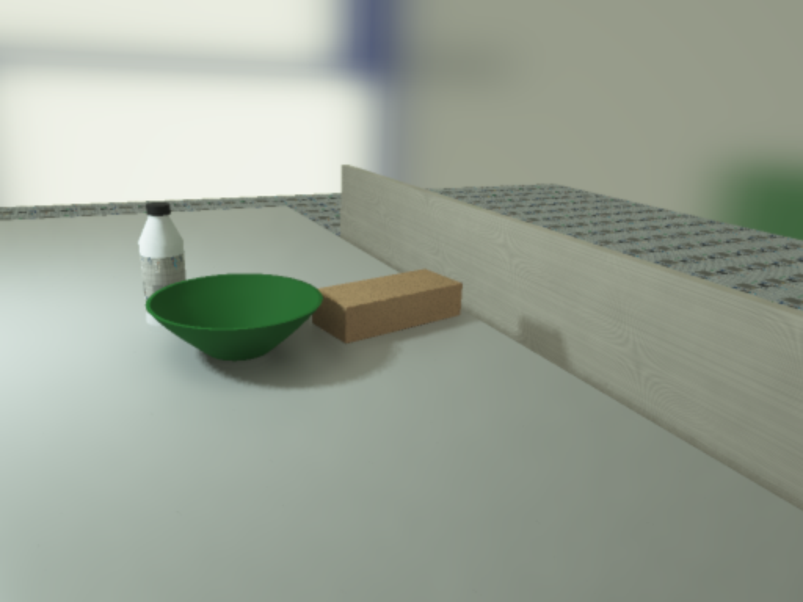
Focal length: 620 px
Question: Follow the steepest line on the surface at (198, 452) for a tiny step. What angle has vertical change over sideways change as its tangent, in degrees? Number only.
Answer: 0

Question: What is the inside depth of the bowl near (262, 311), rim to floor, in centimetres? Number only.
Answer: 6.2

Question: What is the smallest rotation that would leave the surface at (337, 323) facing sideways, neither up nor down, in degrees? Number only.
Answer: 0

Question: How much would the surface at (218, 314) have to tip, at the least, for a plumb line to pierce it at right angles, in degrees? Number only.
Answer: 43

